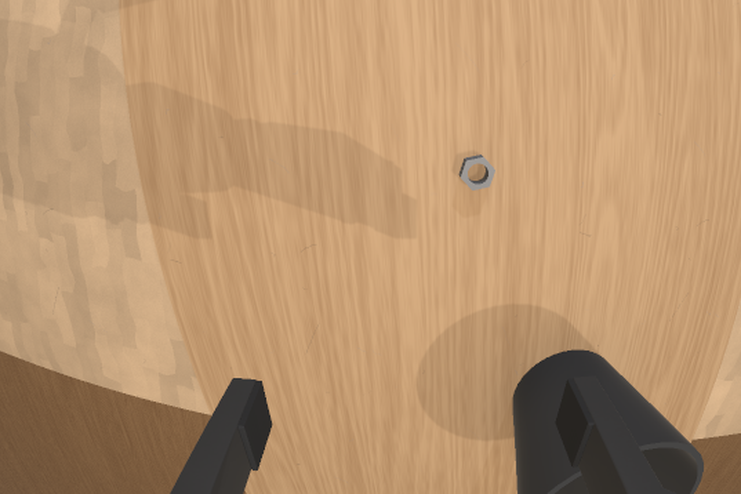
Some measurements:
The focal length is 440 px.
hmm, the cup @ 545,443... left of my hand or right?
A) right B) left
A)
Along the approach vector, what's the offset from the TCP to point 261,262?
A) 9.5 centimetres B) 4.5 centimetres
A)
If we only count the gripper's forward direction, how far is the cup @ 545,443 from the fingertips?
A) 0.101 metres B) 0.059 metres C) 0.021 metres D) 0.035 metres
D)
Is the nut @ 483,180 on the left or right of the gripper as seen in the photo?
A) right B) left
A)
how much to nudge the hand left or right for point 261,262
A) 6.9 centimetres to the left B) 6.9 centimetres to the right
A)
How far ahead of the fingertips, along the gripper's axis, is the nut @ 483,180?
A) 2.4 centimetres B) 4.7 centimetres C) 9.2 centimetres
C)
